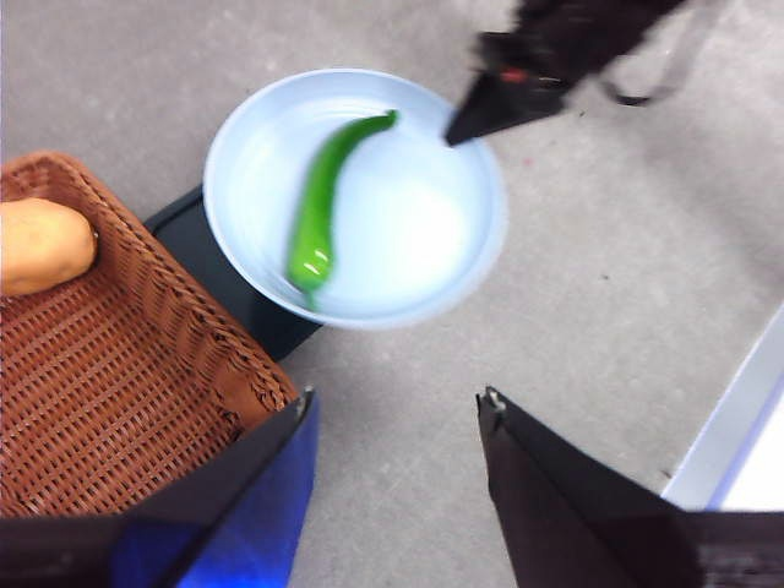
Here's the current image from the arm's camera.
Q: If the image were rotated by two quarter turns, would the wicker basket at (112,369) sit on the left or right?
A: right
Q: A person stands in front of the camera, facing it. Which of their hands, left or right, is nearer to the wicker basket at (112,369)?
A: right
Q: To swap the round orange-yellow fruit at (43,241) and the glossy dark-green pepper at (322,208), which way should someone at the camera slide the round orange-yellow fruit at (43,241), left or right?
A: right
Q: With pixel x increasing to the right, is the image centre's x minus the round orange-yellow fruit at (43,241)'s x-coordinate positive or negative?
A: positive
